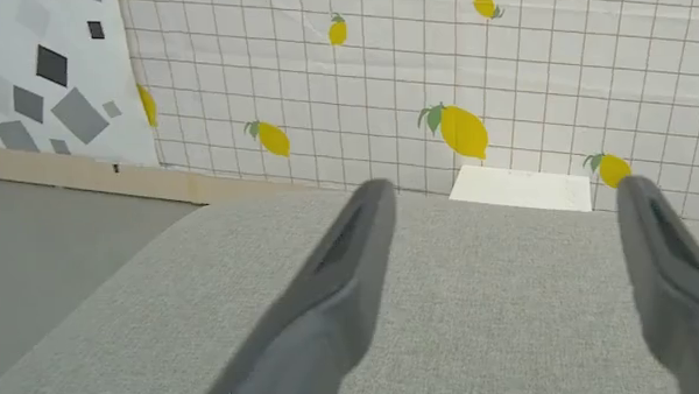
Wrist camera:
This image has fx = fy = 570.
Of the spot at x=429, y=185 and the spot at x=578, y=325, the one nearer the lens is the spot at x=578, y=325.
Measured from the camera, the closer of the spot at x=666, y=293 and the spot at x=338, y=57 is the spot at x=666, y=293.
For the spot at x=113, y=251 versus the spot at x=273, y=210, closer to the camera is the spot at x=273, y=210.
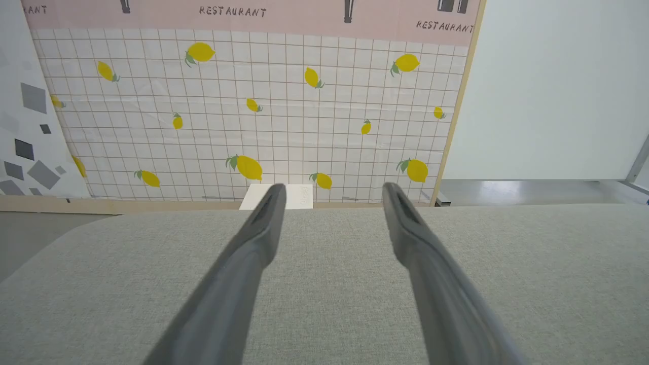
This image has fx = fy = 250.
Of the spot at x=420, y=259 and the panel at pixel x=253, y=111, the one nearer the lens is the spot at x=420, y=259.
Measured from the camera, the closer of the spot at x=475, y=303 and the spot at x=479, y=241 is the spot at x=475, y=303.
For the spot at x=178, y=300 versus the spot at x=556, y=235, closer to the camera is the spot at x=178, y=300.
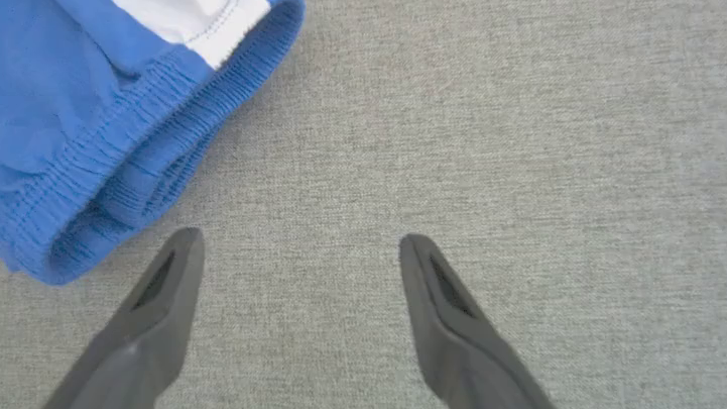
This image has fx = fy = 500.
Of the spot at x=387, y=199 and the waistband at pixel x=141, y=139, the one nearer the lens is the waistband at pixel x=141, y=139.
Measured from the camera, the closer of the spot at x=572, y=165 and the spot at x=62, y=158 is the spot at x=62, y=158.
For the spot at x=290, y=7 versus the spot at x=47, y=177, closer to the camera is the spot at x=47, y=177.
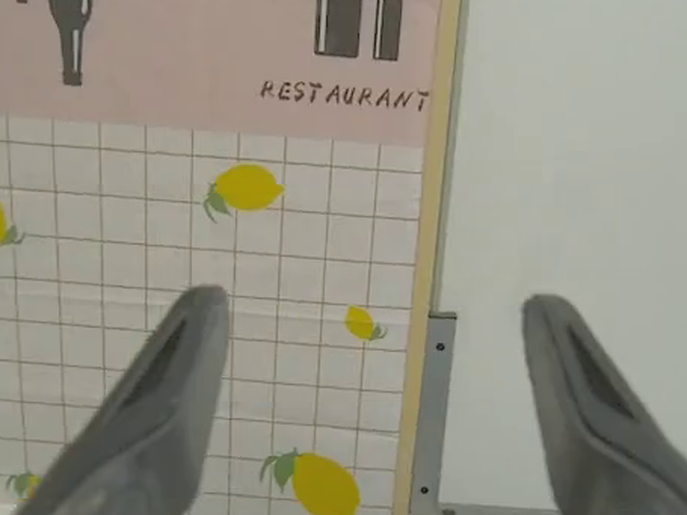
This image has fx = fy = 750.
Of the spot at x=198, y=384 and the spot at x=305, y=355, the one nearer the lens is the spot at x=198, y=384.
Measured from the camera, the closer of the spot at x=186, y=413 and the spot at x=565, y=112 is the spot at x=186, y=413.
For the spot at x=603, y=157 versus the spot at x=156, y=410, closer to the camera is the spot at x=156, y=410.
